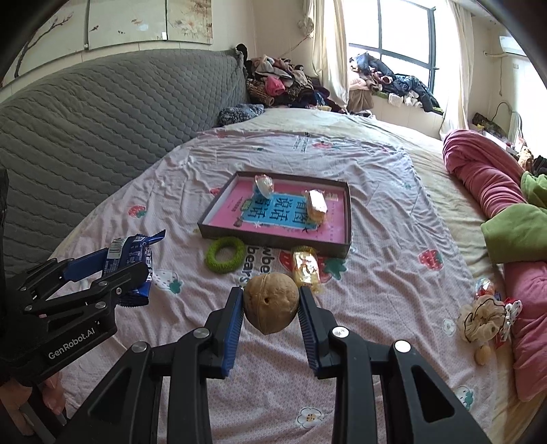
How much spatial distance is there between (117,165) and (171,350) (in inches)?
33.54

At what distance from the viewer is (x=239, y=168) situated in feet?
2.067

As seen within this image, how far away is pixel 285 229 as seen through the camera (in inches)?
17.09

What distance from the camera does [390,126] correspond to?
1207 millimetres

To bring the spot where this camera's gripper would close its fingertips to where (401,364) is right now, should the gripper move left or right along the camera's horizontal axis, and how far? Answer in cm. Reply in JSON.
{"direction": "right", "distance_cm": 4.1}

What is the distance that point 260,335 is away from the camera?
0.873 feet

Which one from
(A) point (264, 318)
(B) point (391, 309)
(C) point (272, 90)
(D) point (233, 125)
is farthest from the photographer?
(C) point (272, 90)

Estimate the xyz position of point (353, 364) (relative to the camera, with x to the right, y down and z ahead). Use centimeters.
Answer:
(2.6, 4.0, 5.5)

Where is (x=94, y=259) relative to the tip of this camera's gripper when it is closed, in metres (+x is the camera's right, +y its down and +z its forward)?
(-0.169, -0.017, 0.016)

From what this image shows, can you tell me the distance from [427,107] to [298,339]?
3095mm

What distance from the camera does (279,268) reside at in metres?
0.365

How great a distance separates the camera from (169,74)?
735mm

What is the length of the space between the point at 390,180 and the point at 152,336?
0.722 metres

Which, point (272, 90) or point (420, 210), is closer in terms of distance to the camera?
point (420, 210)

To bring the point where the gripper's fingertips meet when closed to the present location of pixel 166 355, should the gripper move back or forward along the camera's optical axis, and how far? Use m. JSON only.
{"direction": "back", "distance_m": 0.067}

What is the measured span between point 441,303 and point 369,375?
0.357 metres

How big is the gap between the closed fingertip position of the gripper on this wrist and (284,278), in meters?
0.022

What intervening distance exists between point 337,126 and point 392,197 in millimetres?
782

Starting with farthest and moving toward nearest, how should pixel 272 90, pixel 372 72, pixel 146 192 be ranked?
pixel 372 72, pixel 272 90, pixel 146 192

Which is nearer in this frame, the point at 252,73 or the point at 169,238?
the point at 169,238

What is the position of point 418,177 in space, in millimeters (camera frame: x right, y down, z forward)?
(527, -222, 593)

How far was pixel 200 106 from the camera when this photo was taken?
39.83 inches

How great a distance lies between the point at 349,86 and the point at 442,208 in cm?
227.7

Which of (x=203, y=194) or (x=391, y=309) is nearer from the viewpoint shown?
(x=391, y=309)

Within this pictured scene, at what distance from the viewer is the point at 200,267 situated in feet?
1.202

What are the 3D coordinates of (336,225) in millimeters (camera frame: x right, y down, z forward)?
(138, -29, 434)

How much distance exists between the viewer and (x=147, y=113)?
68.9 cm
